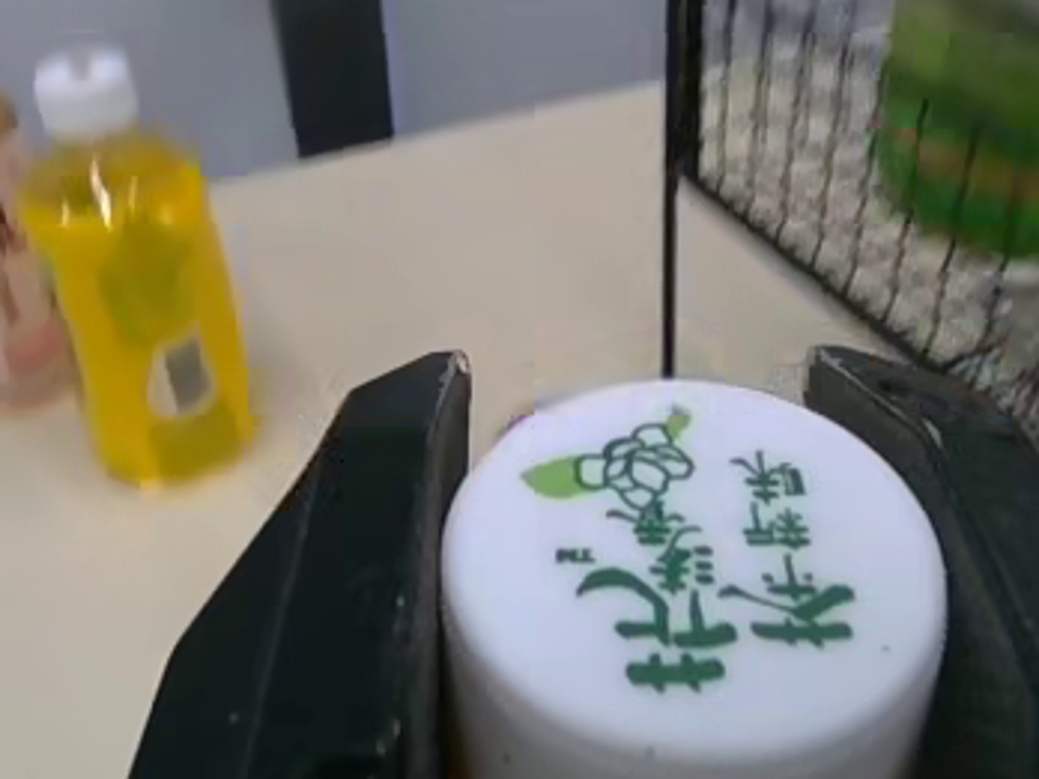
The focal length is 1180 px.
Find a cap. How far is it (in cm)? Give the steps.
Location: (697, 583)
Edges: (449, 664), (935, 664)
Size in pixels = 935 − 449 = 486 px
True size ≈ 2.8 cm
Depth = focal length × true size ÷ size in pixels = 1180 × 2.8 ÷ 486 = 6.8 cm
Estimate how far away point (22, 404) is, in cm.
45.9
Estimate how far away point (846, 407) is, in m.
0.089
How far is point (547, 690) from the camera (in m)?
0.063
